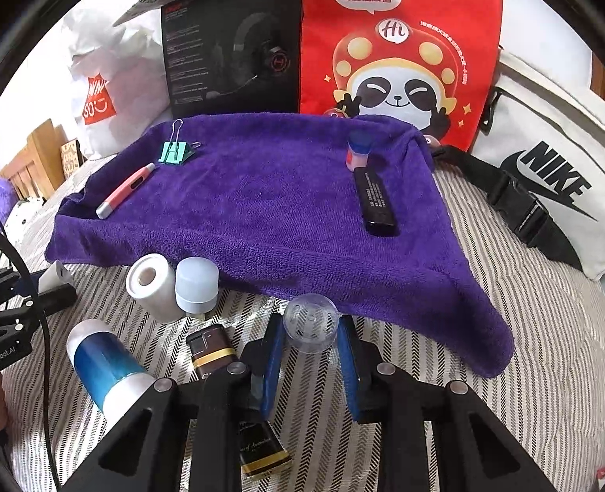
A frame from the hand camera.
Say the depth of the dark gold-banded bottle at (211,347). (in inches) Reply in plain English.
The image puts the dark gold-banded bottle at (211,347) at a depth of 4.1 in.
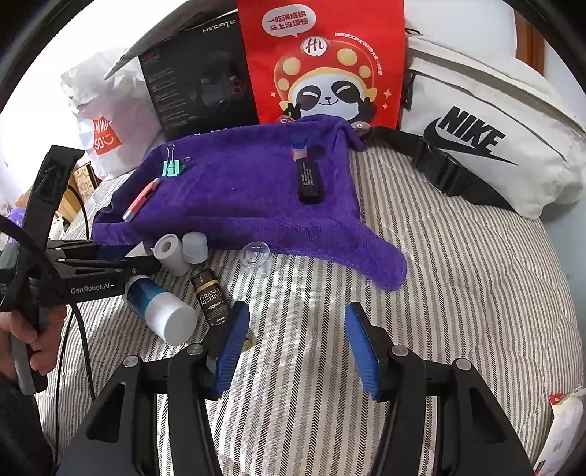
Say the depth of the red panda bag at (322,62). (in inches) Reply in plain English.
The image puts the red panda bag at (322,62) at a depth of 9.2 in.
